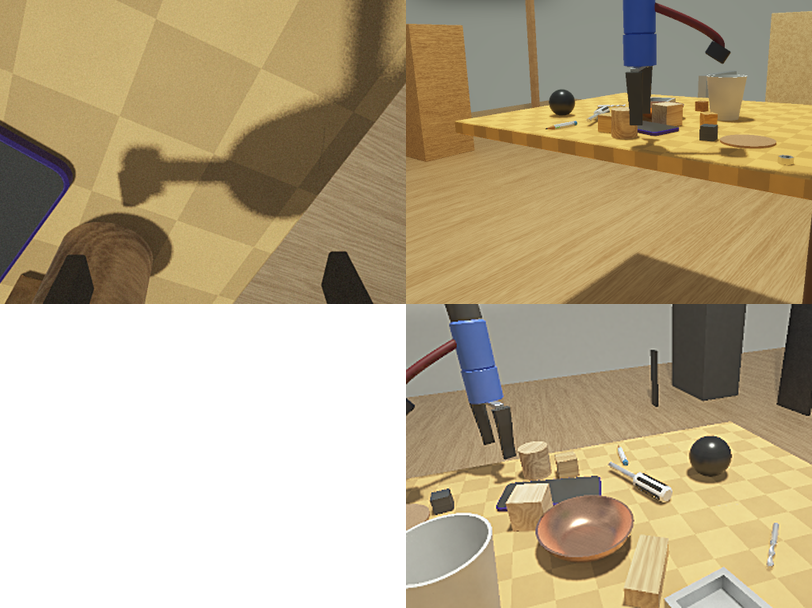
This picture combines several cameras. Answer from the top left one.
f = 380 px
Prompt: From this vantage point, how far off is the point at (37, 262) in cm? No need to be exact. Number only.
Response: 22

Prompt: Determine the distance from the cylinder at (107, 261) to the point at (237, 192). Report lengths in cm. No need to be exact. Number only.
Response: 7

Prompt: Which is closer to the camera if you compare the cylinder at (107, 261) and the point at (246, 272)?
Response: cylinder at (107, 261)

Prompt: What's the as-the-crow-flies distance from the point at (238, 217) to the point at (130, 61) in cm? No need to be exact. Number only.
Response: 9

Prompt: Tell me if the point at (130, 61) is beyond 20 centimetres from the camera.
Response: nope

